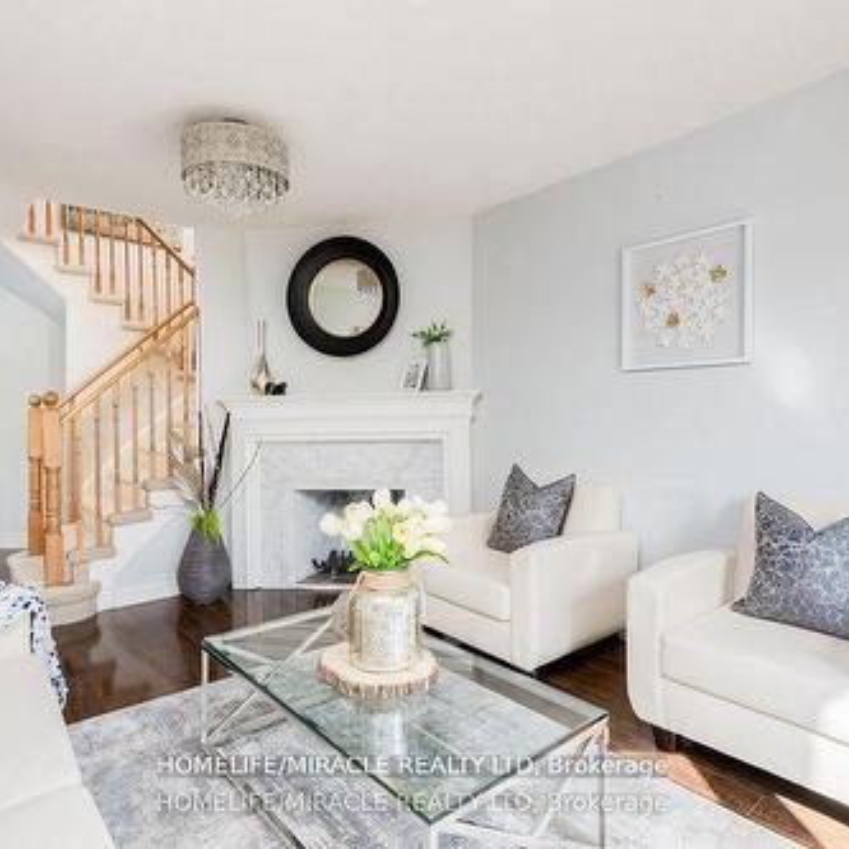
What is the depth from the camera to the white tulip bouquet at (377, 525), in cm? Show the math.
Edge pixels: (325, 534), (444, 504)
Actual span across the line of sight ≈ 32.6 cm
Span in the image = sqrt((444 - 325)^2 + (534 - 504)^2) = 123 px
Focal length ≈ 620 px
Depth = focal length * actual span / span in the image = 620 * 32.6 / 123 = 164.3 cm
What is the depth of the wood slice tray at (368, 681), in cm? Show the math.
Edge pixels: (317, 667), (435, 677)
Actual span across the line of sight ≈ 31.1 cm
Span in the image = sqrt((435 - 317)^2 + (677 - 667)^2) = 118 px
Depth = focal length * actual span / span in the image = 620 * 31.1 / 118 = 163.4 cm
